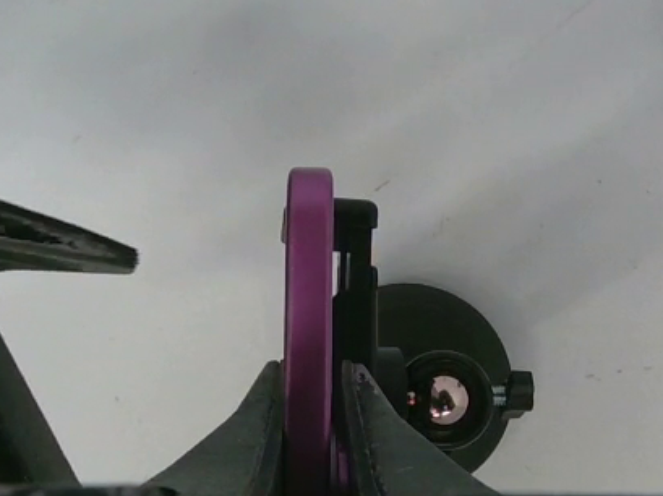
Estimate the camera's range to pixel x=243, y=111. 37.2 centimeters
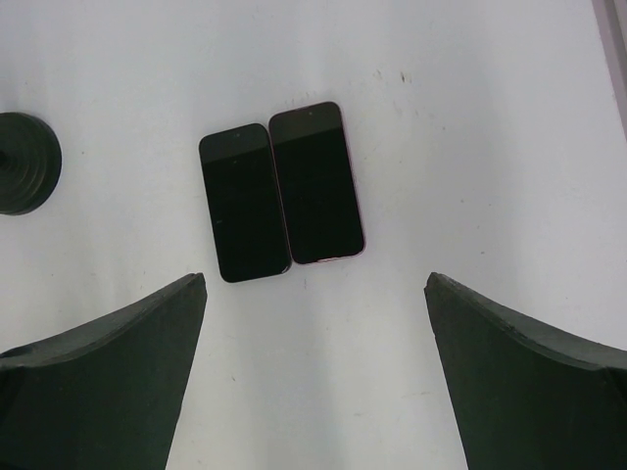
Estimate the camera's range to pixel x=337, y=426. 35.0 centimeters
